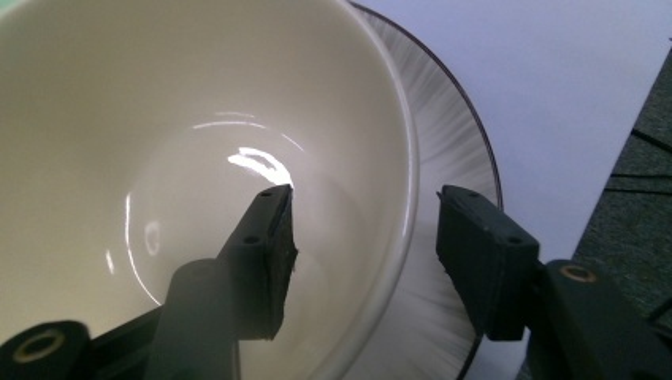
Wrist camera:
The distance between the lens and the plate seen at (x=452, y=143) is 13.0 cm.
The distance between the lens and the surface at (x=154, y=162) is 16.4 cm.
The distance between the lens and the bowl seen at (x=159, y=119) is 15.8 cm.
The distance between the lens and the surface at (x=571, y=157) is 14.7 cm.
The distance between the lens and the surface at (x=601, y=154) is 14.6 cm.
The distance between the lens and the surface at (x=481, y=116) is 15.4 cm.
